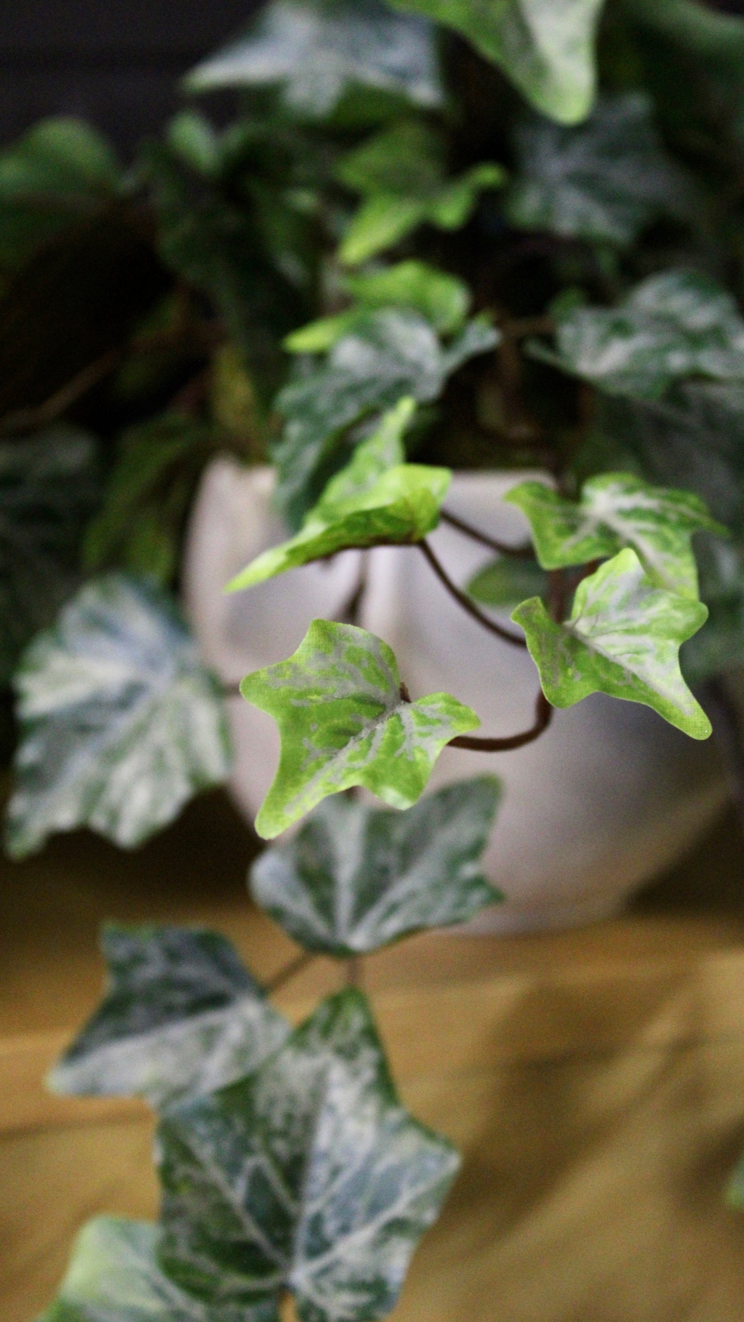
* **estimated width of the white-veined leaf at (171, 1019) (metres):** 0.05
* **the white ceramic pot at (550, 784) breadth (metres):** 0.13
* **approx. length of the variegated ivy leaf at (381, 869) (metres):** 0.05
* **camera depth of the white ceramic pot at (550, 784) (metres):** 0.31
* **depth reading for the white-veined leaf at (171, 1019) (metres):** 0.29
